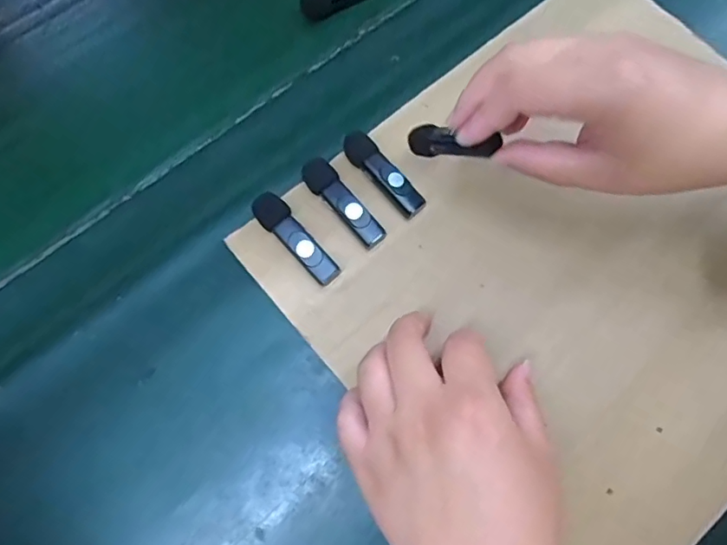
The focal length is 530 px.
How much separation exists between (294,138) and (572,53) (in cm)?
18.1

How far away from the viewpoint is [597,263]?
0.32 meters

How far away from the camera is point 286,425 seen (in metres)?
0.30

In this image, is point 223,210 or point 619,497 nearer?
point 619,497

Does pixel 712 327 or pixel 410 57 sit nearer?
pixel 712 327

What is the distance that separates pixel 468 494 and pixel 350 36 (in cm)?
31.8

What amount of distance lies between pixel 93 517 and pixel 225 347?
10.9cm

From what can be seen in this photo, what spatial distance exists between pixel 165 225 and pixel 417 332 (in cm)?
17.2

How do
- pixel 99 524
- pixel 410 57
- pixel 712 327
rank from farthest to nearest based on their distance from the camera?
1. pixel 410 57
2. pixel 712 327
3. pixel 99 524

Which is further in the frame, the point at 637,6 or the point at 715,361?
the point at 637,6

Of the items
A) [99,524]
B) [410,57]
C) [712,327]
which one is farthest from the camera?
[410,57]

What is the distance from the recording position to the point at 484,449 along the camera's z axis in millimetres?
219

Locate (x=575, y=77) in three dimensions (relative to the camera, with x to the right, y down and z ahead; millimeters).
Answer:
(90, -83, 222)

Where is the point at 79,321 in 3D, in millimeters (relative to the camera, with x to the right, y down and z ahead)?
(-165, 28, 309)

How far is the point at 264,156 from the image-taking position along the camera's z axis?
1.130 ft

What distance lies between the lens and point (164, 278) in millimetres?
316

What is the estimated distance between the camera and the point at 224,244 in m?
0.32

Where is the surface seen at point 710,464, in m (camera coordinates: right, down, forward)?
(0.190, 0.105, 0.288)

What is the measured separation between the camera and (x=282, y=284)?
31.6 cm

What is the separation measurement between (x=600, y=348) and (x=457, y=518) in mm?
149

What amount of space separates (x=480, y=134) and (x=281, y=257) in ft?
0.45

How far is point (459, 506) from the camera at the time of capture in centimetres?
21.1

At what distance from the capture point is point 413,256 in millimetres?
323
